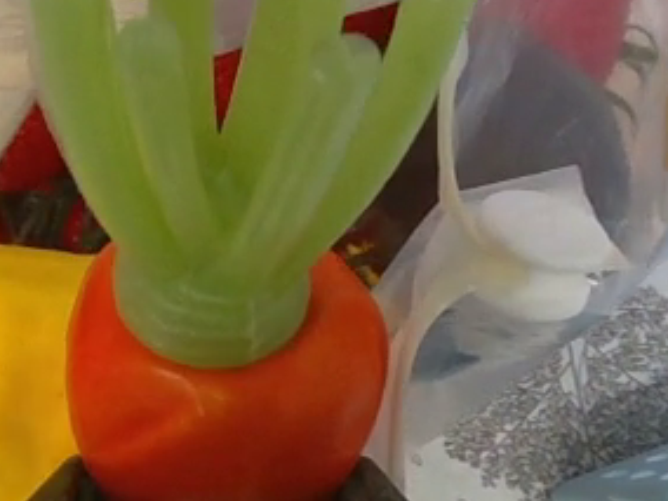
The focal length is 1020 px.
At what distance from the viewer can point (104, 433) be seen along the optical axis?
0.117 metres

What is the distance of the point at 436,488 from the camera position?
12.63 inches

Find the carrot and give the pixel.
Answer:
[226, 365]

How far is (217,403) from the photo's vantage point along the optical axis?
112mm

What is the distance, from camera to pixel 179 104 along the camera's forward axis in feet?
0.298

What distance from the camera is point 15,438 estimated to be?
6.36 inches

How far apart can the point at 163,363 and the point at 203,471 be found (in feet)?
0.047

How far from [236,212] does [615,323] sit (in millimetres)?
265

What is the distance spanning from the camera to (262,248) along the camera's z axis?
0.101m

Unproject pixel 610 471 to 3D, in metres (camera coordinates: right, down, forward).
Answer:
(0.084, 0.068, 0.317)

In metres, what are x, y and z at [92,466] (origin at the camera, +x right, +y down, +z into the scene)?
(-0.030, 0.027, 0.122)

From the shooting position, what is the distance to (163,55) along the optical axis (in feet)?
0.287

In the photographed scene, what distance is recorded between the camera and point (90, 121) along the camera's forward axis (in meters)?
0.090
